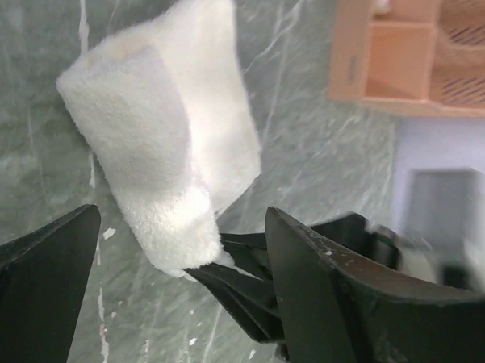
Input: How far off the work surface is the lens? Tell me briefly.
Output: The lens's height over the work surface is 19.9 cm.
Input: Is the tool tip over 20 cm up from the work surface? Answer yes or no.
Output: No.
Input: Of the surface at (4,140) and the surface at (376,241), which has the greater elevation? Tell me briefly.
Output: The one that's higher is the surface at (376,241).
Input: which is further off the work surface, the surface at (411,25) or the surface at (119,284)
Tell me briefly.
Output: The one that's higher is the surface at (411,25).
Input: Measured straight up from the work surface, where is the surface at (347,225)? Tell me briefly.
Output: Relative to the work surface, the height of the surface at (347,225) is 12.8 cm.
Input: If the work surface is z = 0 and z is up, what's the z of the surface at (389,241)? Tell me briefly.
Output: Measured up from the work surface, the surface at (389,241) is at 14.6 cm.
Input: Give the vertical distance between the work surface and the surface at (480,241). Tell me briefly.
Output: The surface at (480,241) is 18.6 cm above the work surface.
